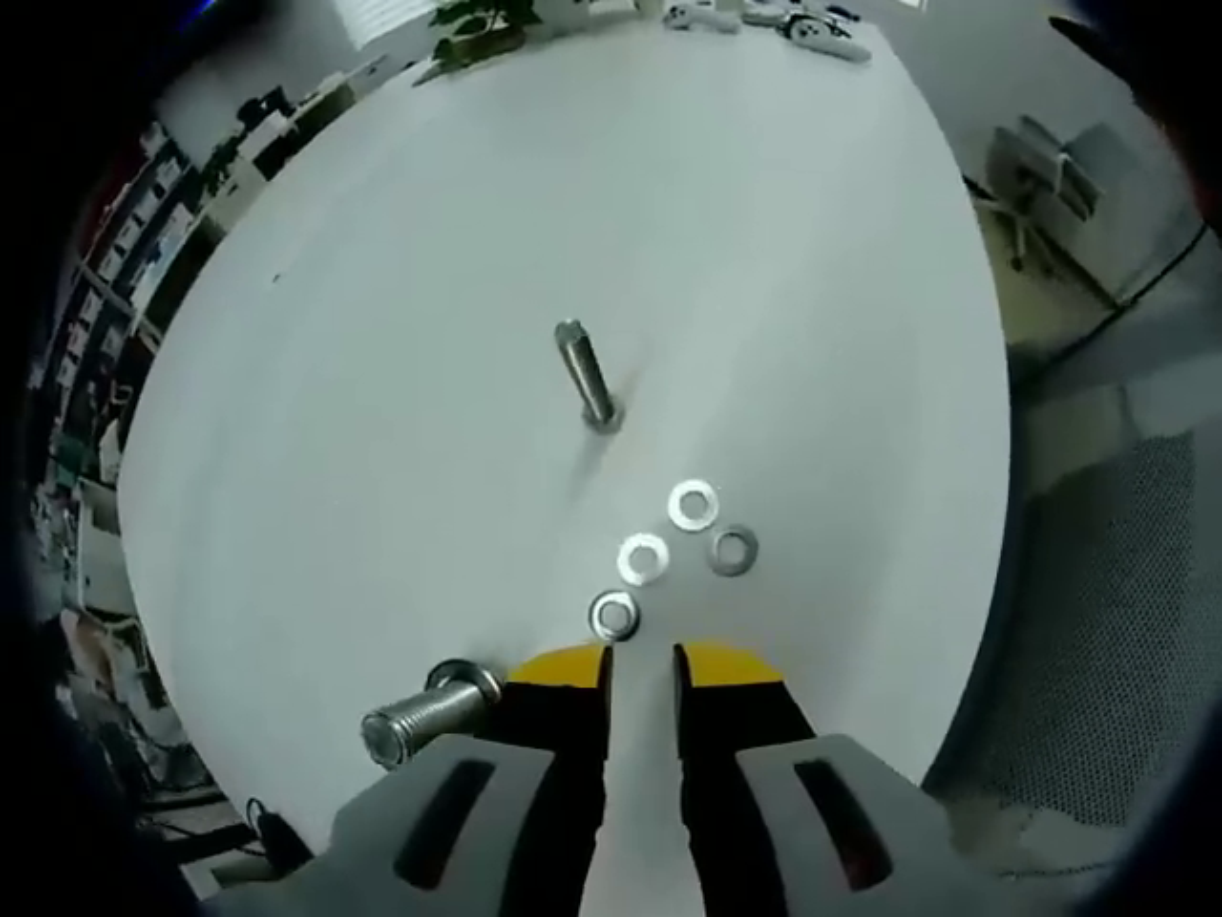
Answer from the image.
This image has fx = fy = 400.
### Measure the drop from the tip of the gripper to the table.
2.2 cm

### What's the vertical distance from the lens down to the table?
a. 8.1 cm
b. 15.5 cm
b

